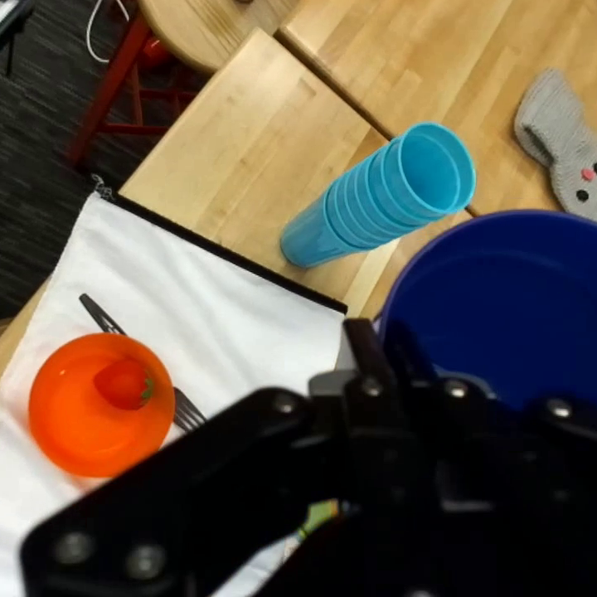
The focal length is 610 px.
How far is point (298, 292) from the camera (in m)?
0.65
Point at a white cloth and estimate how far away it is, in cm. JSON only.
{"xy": [240, 337], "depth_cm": 61.3}
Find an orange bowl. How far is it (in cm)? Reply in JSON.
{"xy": [95, 438], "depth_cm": 52.8}
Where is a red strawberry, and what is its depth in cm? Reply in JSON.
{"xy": [122, 380], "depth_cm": 52.2}
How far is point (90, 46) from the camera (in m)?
1.62
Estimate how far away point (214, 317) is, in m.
0.60
